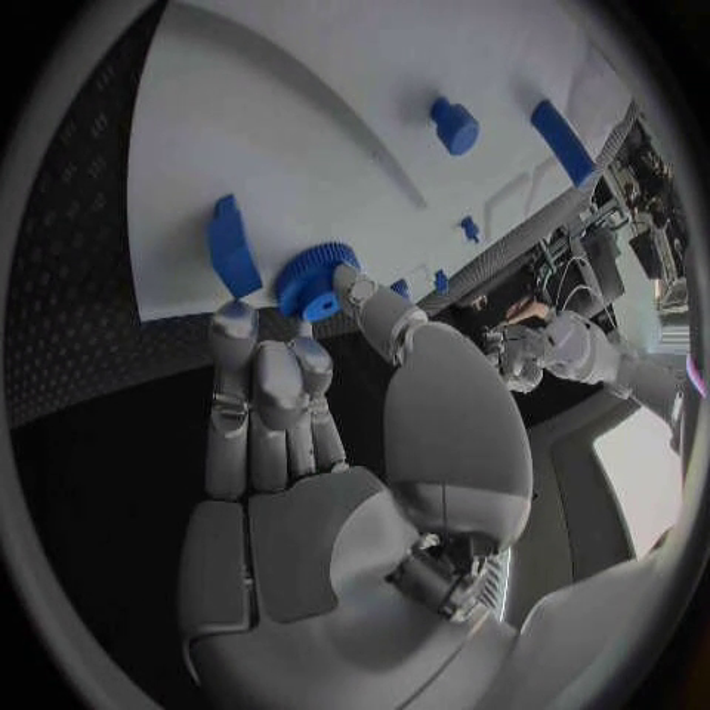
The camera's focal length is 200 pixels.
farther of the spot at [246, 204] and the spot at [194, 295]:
spot at [194, 295]
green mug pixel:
no green mug visible
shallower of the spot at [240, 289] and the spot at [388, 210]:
spot at [240, 289]
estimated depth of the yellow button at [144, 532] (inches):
not in view
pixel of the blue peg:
[232, 244]
